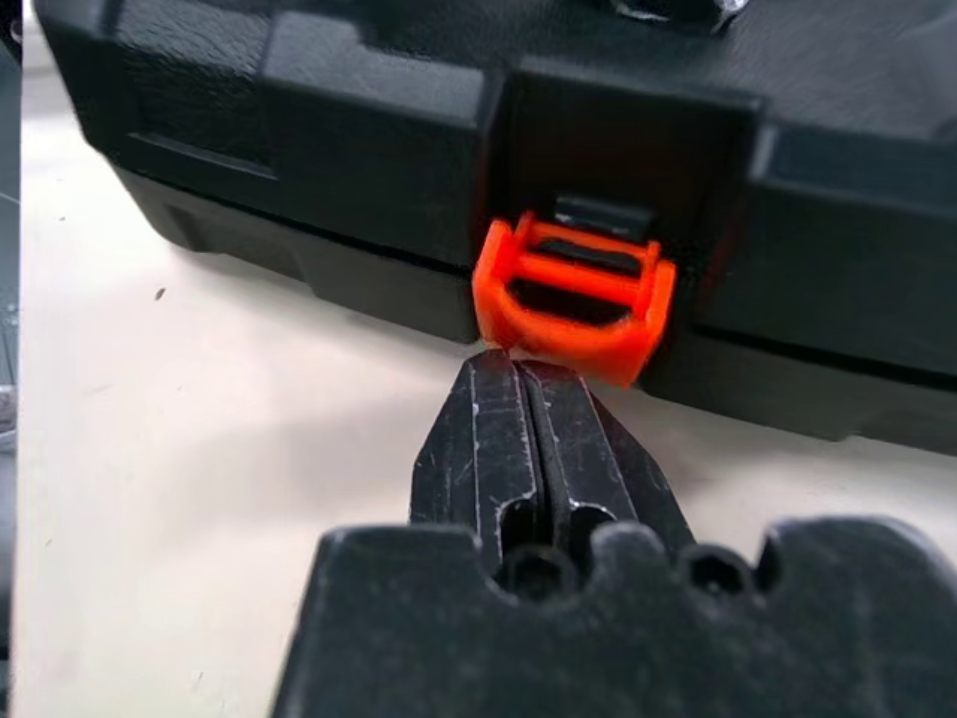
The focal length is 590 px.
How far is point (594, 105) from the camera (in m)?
0.08
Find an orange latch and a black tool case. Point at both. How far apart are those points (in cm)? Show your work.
Orange latch: pixel (557, 261), depth ≈ 8.9 cm
Black tool case: pixel (334, 142), depth ≈ 9.0 cm
Gap across the image ≈ 3.8 cm
Depth gap = 9.0 - 8.9 = 0.1 cm
Straight-line distance = √(gap across the image² + depth gap²) = √(3.8² + 0.1²) = 3.8 cm
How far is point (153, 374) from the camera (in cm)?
12.7
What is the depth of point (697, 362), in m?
0.10
